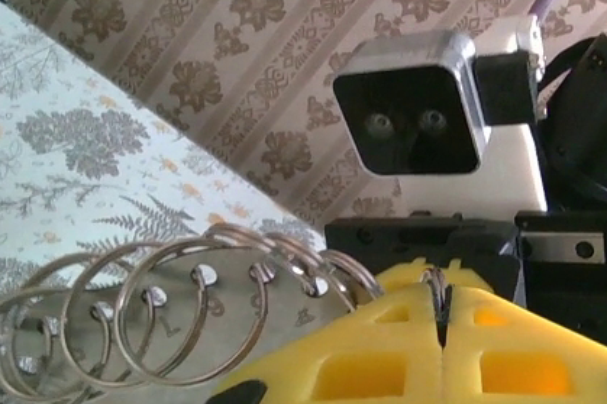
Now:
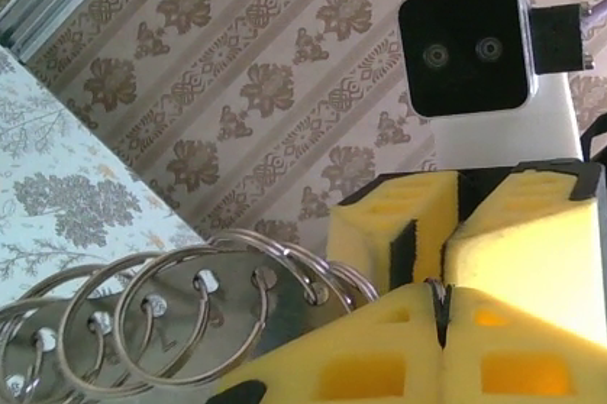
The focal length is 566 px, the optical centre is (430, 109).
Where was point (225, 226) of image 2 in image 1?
[236, 142]
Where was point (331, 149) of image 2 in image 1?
[329, 57]
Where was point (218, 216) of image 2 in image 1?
[228, 133]
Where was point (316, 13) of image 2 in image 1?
out of view
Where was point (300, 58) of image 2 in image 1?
out of view
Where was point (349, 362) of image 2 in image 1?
on the gripper
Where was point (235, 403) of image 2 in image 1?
on the gripper
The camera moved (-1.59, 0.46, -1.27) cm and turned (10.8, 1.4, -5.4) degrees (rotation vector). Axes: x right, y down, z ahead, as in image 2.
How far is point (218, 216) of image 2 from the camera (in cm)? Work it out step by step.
Match in image 1: (228, 133)
Lens distortion: small
Without the rotation = (228, 133) rotated by (-10.8, -1.4, 5.4) degrees = (201, 222)
Shift in x = 201 - 218 = -17 px
Pixels from centre = 201 - 430 = -229 px
Depth = (focal length · move right - pixels from centre · move ahead) / shift = (566 · (-1.59) - (-229) · (-1.27)) / (-17) = (-899.94 - 290.83) / (-17) = -1190.77 / (-17) = 70.0 cm
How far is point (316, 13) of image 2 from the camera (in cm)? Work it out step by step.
Match in image 1: out of view, so can't triangulate
Estimated depth ≈ 67.8 cm
